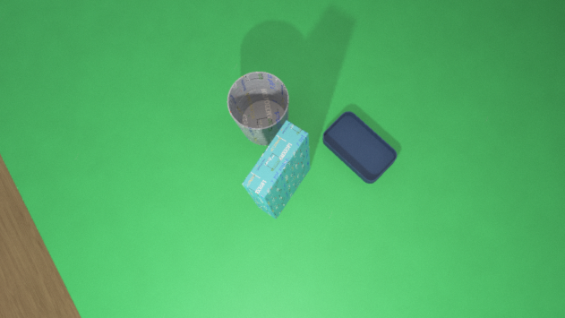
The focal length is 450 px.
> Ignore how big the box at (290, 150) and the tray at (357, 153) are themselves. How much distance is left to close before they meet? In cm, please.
Around 5.1cm
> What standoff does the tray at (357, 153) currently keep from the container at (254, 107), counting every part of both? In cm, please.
Around 6.6cm
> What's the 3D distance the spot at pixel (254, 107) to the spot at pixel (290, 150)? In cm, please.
Around 24.6cm
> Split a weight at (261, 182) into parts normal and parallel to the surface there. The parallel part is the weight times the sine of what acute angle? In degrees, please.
Around 0°
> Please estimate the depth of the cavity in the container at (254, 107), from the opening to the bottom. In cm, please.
Around 9.6cm
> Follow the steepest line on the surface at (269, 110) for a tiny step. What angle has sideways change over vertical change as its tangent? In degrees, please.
Around 90°
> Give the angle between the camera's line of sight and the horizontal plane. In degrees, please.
Around 73°
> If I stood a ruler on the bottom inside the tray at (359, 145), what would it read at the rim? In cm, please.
Around 1.7cm
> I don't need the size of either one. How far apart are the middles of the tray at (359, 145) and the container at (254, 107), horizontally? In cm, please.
Around 18.0cm
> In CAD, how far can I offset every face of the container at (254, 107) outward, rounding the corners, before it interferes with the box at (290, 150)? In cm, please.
Around 3.6cm
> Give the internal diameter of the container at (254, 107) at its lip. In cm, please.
Around 9.7cm
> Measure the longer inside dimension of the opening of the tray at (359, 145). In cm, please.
Around 12.4cm
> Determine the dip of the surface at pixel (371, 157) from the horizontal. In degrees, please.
Around 0°
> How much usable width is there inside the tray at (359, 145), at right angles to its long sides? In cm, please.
Around 7.2cm
